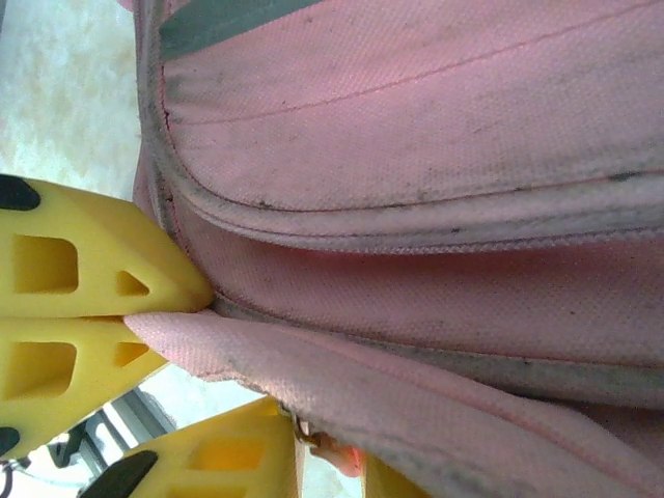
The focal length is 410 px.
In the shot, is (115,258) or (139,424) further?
(139,424)

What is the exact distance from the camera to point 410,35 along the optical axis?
8.4cm

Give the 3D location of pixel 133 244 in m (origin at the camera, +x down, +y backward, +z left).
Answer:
(-0.002, -0.083, 0.040)

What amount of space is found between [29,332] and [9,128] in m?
0.460

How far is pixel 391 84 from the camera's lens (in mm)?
86

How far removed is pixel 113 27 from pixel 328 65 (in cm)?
28.9

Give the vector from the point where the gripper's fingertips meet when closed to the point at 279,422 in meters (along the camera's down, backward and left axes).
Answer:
(-0.005, 0.020, 0.010)

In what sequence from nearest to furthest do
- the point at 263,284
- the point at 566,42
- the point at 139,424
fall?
1. the point at 566,42
2. the point at 263,284
3. the point at 139,424

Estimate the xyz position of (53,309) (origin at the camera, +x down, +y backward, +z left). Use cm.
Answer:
(1.1, -7.6, 5.3)

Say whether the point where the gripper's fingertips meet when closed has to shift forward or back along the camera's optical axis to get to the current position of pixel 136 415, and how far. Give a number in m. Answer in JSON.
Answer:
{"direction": "forward", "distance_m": 0.174}

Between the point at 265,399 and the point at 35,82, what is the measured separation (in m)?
0.442

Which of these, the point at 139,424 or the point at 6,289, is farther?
the point at 139,424

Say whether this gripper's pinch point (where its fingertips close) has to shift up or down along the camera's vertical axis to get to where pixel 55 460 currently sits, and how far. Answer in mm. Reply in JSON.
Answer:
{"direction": "down", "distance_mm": 125}

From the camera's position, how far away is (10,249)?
73 mm

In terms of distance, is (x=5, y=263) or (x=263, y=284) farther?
(x=263, y=284)

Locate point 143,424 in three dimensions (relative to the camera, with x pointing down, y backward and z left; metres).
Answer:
(0.111, -0.262, 0.122)

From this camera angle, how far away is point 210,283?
0.328 feet

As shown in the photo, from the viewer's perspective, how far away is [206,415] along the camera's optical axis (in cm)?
22.5

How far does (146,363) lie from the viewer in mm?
84

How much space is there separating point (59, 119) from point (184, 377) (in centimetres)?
26.2

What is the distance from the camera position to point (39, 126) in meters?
0.370

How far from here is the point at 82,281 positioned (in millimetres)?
77

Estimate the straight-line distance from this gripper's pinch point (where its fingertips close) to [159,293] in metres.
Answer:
0.046

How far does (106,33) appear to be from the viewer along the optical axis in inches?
12.00

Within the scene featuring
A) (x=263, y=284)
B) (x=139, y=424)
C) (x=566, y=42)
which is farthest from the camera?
(x=139, y=424)

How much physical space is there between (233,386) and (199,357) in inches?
5.87

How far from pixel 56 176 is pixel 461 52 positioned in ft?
1.226
